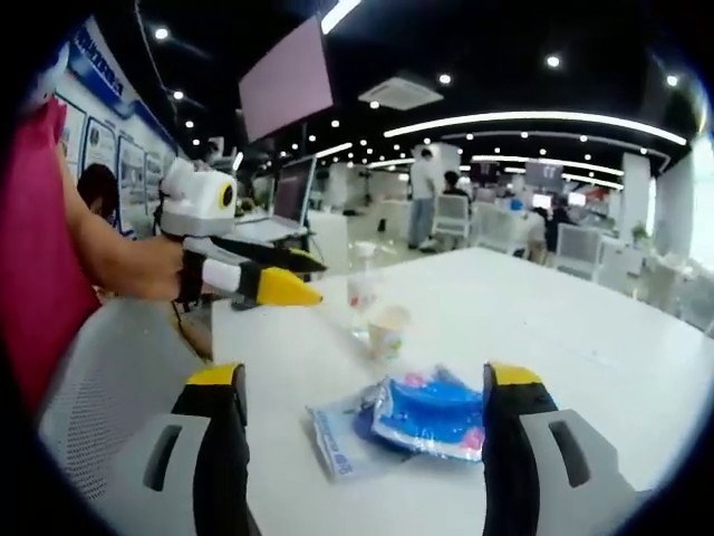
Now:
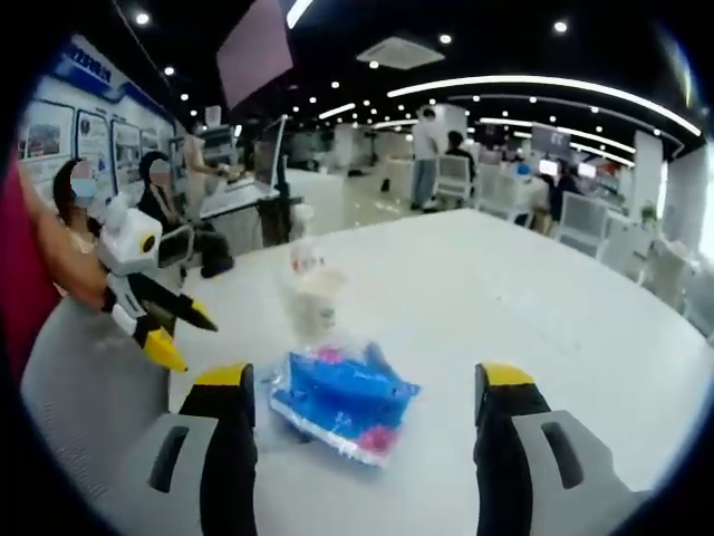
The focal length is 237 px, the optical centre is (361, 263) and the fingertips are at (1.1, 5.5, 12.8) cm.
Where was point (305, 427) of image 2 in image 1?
[412, 443]
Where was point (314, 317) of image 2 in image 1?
[381, 349]
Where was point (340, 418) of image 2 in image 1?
[442, 428]
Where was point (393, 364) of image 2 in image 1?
[464, 380]
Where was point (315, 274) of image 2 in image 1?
[378, 309]
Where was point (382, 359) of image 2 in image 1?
[453, 378]
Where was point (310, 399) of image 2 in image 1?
[410, 418]
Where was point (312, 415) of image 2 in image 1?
[417, 432]
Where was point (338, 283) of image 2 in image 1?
[403, 316]
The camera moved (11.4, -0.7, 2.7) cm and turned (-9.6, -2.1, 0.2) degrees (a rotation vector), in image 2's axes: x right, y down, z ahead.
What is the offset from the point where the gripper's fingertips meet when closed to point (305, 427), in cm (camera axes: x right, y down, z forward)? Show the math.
Same point in image 1: (412, 443)
Lens distortion: too large to triangulate
Depth by eye ≈ 18.2 cm
Right of the camera ≈ -5.4 cm
Down from the camera ≈ 15.6 cm
Offset = (right, down, depth) - fingertips = (-5.4, 15.6, 18.2) - (1.1, 5.5, 12.8) = (-6.5, 10.1, 5.4) cm
Between the fingers? no
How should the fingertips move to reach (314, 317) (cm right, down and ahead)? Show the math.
Same point in image 1: (381, 349)
Lens distortion: small
Corrected for the turn = (381, 349) rotated by (9.6, 2.1, -0.2) degrees = (389, 306)
Parallax in x = 389 - 314 = 75 px
Pixels from centre = 389 - 361 = 28 px
Depth = (focal length × move right - pixels from centre × move ahead) / parallax = (237 × 11.4 - 28 × 2.7) / 75 = (2701.8 - 75.6) / 75 = 2626.2 / 75 = 35.0 cm
Right of the camera ≈ -7.3 cm
Down from the camera ≈ 8.2 cm
Offset = (right, down, depth) - fingertips = (-7.3, 8.2, 35.0) - (1.1, 5.5, 12.8) = (-8.4, 2.7, 22.2) cm
Between the fingers? no
